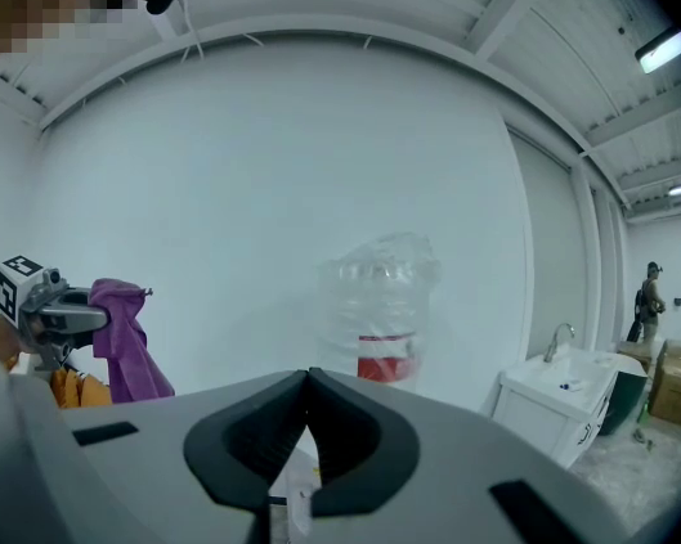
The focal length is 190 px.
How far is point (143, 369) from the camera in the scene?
0.583ft

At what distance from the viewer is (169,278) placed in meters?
0.628

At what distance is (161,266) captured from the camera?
2.046 ft

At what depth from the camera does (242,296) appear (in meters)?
0.677

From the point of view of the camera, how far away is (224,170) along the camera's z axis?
2.253ft

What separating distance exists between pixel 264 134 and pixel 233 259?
1.899 ft

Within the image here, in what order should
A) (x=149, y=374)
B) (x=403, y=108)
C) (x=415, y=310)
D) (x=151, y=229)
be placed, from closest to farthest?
(x=149, y=374)
(x=415, y=310)
(x=151, y=229)
(x=403, y=108)

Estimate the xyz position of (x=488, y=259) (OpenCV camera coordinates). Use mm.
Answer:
(736, -65, 859)

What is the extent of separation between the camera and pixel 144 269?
60.8 centimetres

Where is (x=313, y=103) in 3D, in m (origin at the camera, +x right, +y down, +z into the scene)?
(-0.108, -0.819, 0.763)

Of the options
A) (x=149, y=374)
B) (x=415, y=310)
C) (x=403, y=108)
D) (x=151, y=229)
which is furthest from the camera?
(x=403, y=108)

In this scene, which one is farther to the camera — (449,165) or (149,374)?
(449,165)

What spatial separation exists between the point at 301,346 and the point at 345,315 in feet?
1.281

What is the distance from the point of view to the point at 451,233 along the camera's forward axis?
32.62 inches

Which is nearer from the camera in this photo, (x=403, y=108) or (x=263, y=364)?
(x=263, y=364)

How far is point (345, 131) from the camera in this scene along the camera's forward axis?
30.63 inches

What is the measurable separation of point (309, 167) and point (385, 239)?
53.4 centimetres

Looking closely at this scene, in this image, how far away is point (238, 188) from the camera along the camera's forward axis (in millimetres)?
694

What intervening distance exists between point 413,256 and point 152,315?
1.014 meters

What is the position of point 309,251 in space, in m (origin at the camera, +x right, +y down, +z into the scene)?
(-0.117, -0.079, 0.726)

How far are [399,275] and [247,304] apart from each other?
564mm

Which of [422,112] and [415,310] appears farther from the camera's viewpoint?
[422,112]

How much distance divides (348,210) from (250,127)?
0.603 metres
